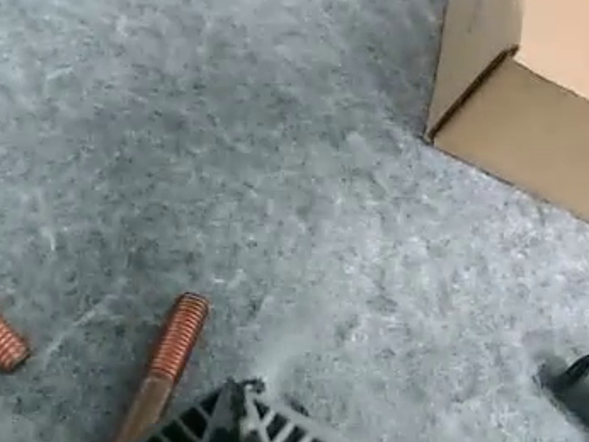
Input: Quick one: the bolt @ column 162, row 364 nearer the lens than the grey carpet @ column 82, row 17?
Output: Yes.
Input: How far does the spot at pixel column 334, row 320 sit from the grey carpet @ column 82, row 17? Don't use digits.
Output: Five inches.
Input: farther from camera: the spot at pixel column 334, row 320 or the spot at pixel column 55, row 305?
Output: The spot at pixel column 334, row 320.
